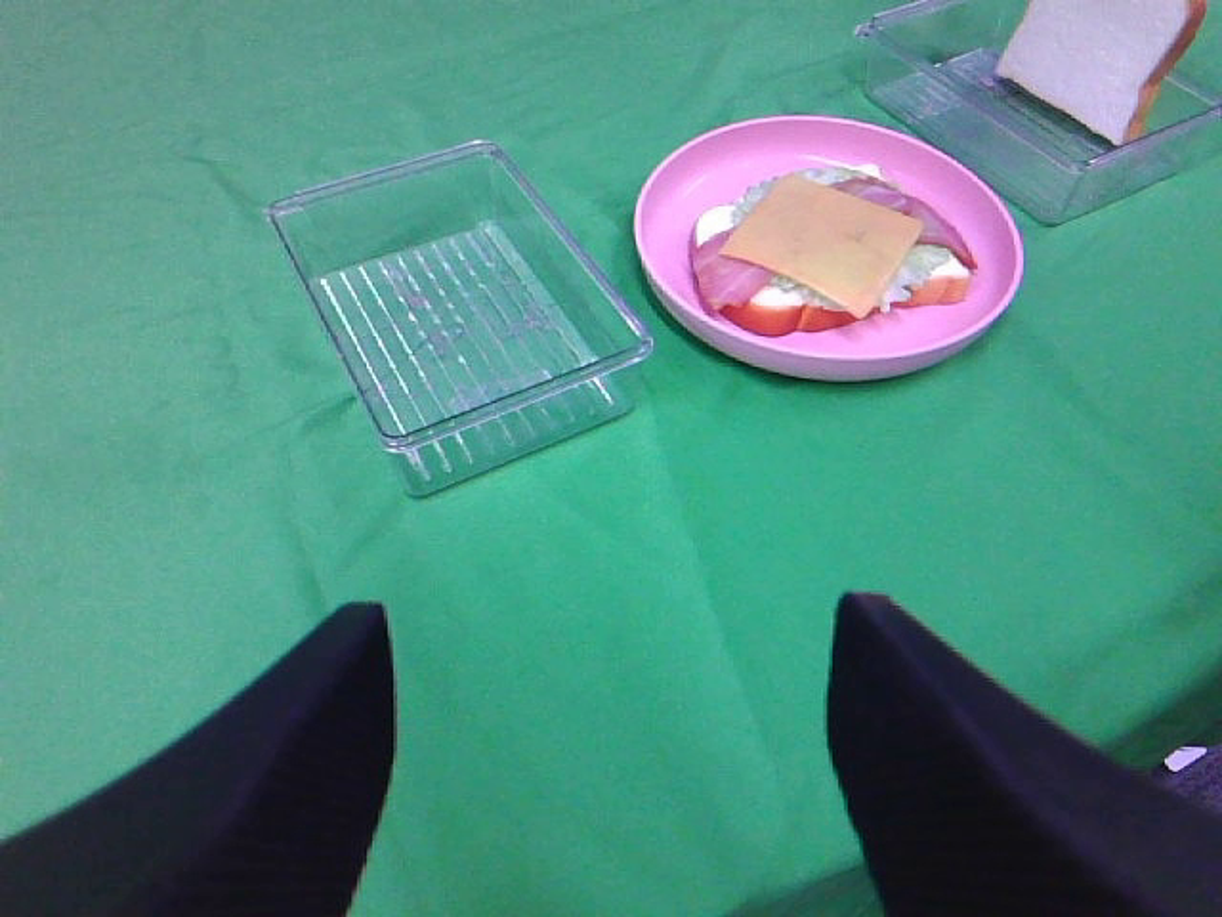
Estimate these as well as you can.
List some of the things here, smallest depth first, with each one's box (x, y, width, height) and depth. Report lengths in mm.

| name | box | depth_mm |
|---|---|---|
| cheese slice | [720, 174, 202, 145] | 501 |
| ham slice | [691, 231, 82, 80] | 506 |
| clear plastic tray | [267, 141, 384, 354] | 509 |
| ham slice | [832, 176, 144, 93] | 527 |
| pink plate | [634, 117, 389, 263] | 580 |
| clear plastic tray | [857, 0, 365, 224] | 606 |
| bread slice | [997, 0, 210, 145] | 611 |

